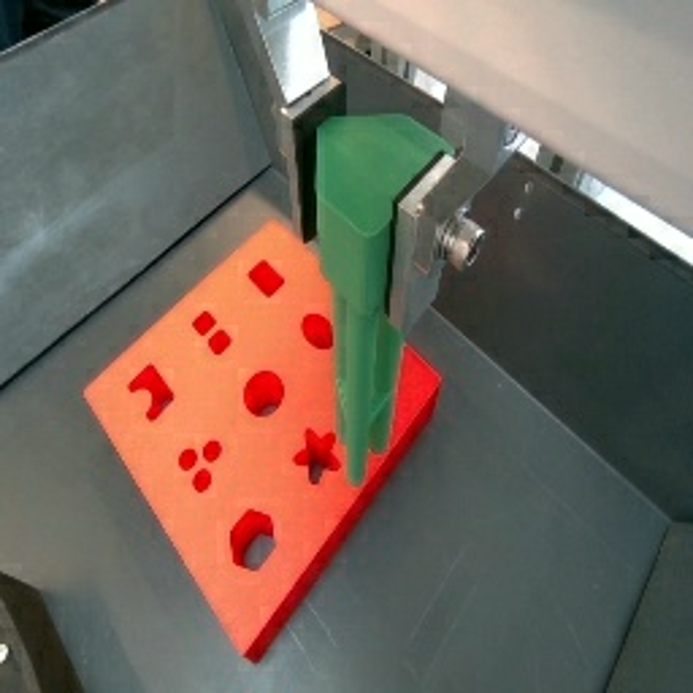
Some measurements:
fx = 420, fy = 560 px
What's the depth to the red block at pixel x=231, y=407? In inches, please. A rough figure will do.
I'd say 14 in.
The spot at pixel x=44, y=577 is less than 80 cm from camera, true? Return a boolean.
True
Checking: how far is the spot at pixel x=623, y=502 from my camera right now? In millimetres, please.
I'd say 371 mm.
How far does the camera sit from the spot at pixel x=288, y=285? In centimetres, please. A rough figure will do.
Close to 42 cm.
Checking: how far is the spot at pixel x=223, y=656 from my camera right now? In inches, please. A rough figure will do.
It's 13 in away.
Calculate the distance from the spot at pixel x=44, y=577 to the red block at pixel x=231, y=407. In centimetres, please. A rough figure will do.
~19 cm
